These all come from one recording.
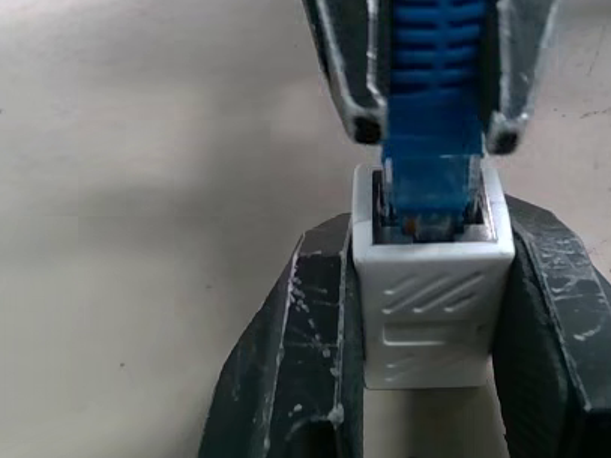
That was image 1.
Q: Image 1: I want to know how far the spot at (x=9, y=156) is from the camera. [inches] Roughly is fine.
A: ~6 inches.
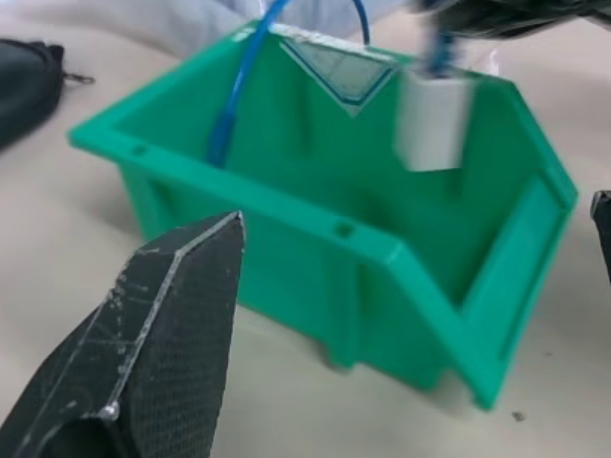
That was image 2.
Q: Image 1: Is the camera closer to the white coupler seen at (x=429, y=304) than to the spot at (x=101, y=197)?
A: Yep.
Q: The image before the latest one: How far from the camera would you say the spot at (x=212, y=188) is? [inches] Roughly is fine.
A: ~5 inches.
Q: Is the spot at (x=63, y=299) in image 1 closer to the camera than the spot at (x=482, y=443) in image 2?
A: Yep.
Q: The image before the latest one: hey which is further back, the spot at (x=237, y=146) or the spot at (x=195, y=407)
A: The spot at (x=237, y=146).
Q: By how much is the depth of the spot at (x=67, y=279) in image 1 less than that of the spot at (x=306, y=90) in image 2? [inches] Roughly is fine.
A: 6 inches.
